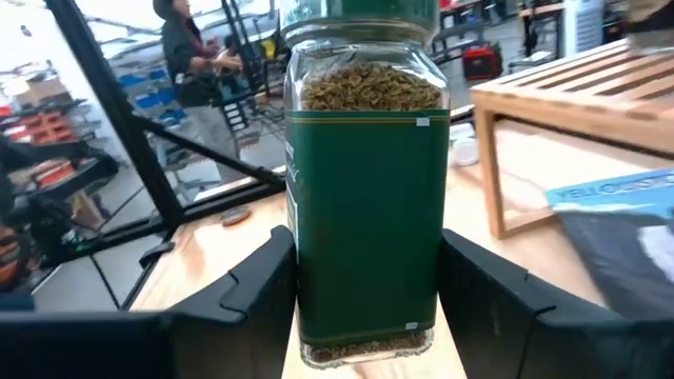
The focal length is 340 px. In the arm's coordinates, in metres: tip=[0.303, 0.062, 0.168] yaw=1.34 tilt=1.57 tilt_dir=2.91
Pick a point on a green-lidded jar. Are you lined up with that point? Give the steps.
Green-lidded jar: at (369, 88)
Where the gripper would land if lowered vertically: (367, 245)
Offset right in the image ≈ 0.012 m
Offset up in the image ≈ -0.008 m, after correcting for the viewing angle (in raw pixels, the point is above the landing spot)
Image right, in the arm's axes = (cos(yaw), sin(yaw)) = (cos(1.34), sin(1.34)) = (0.229, 0.973)
Image up, in the arm's axes = (-sin(yaw), cos(yaw)) = (-0.973, 0.229)
Move = offset right * image right + offset up * image up = 0.012 * (0.229, 0.973) + (-0.008) * (-0.973, 0.229) = (0.011, 0.010) m
Goal = tip + move = (0.303, 0.062) + (0.011, 0.010) = (0.314, 0.072) m
Distance to move = sqrt(0.011^2 + 0.010^2) = 0.015 m
Lined up (within 0.02 m)? 0.015 < 0.02, so yes
